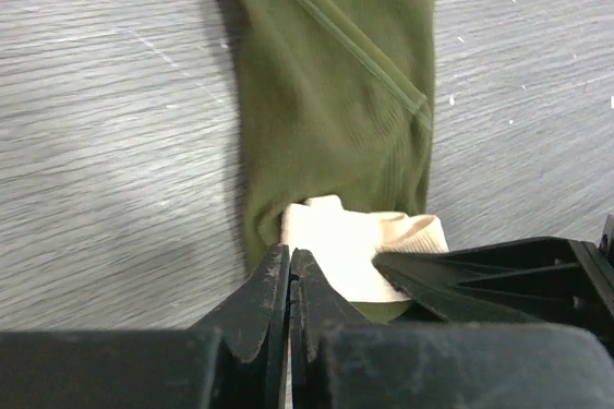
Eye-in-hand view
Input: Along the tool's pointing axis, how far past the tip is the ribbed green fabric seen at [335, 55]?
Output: About 9.3 cm
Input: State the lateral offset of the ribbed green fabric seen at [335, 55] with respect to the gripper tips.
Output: Right by 1.9 cm
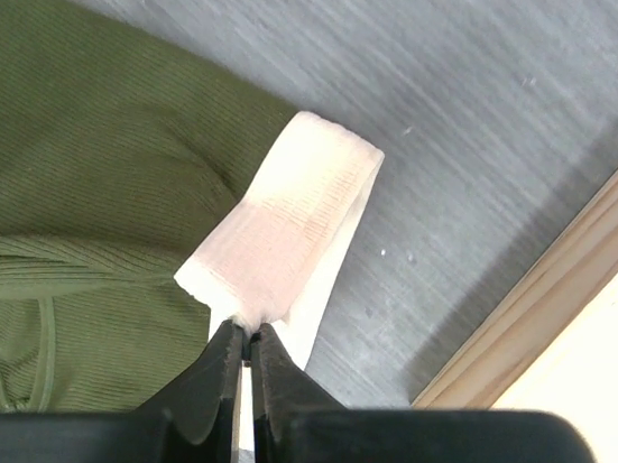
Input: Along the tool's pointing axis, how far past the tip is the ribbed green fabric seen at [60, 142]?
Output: About 8.7 cm
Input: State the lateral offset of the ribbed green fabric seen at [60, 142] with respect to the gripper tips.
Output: Left by 7.7 cm
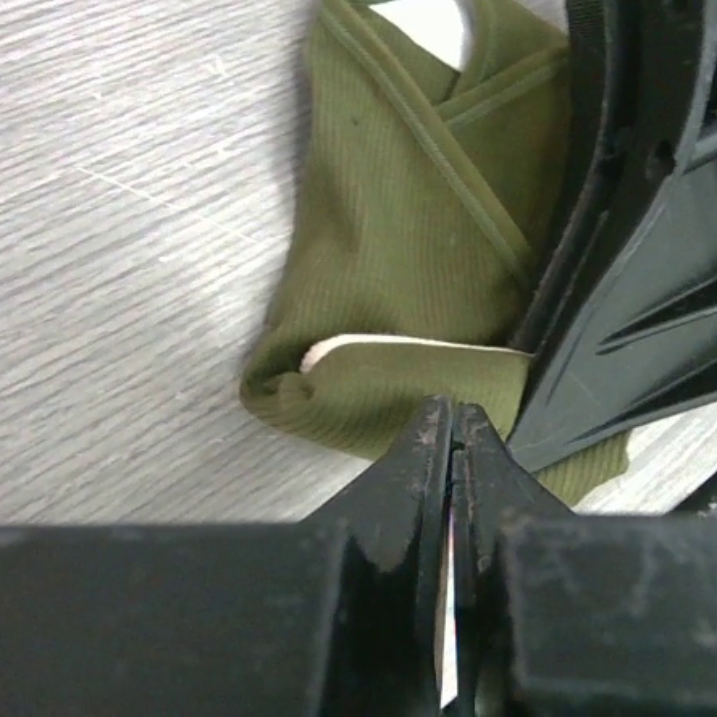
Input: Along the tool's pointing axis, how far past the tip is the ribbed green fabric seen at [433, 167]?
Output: About 7.4 cm
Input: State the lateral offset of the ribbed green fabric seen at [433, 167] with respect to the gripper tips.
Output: Left by 0.5 cm
